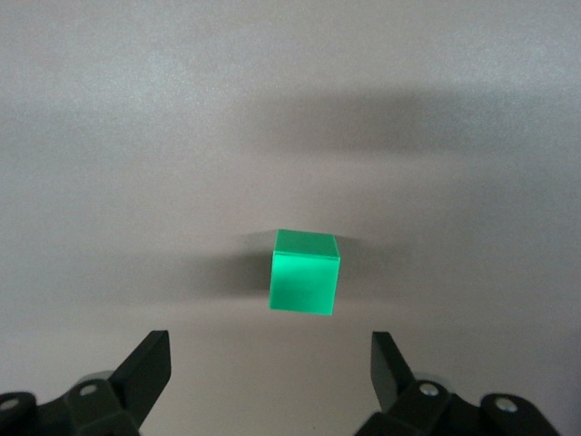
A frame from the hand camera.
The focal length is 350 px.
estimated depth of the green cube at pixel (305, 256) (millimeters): 184
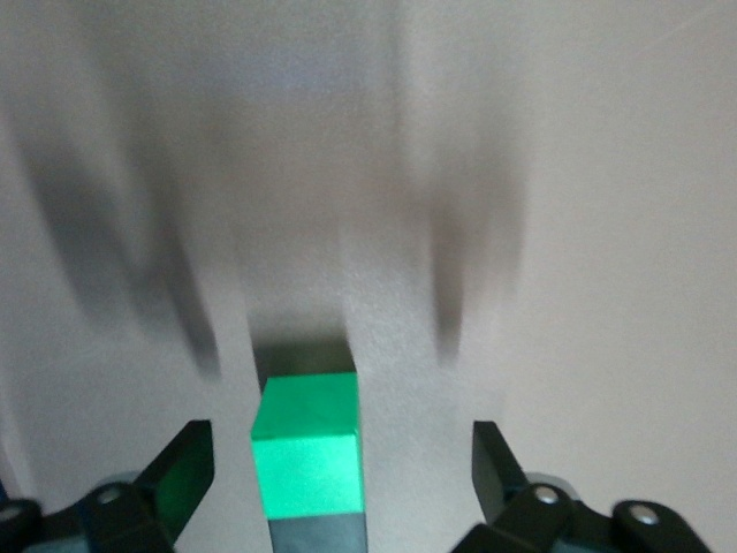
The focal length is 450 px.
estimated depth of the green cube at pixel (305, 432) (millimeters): 127
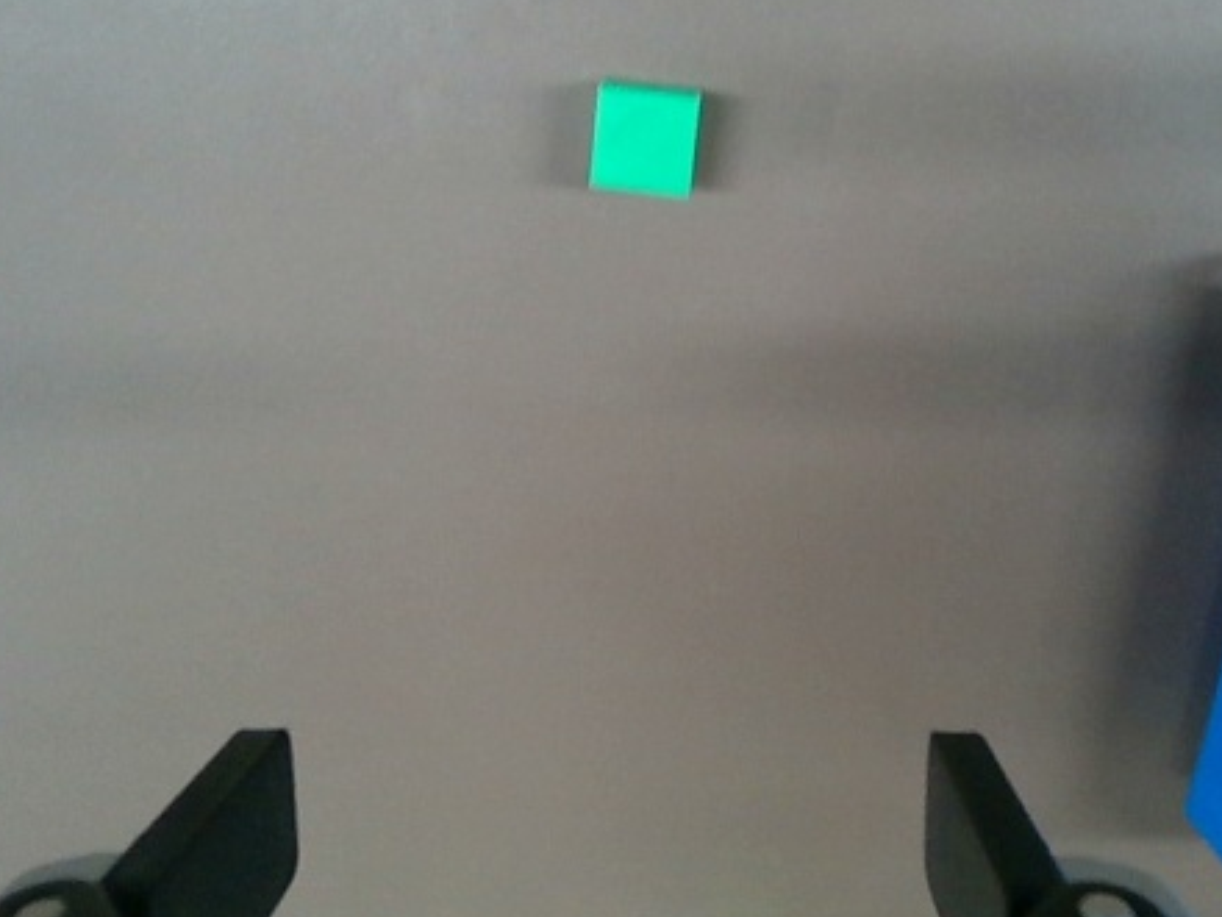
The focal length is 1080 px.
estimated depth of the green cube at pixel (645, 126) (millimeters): 366
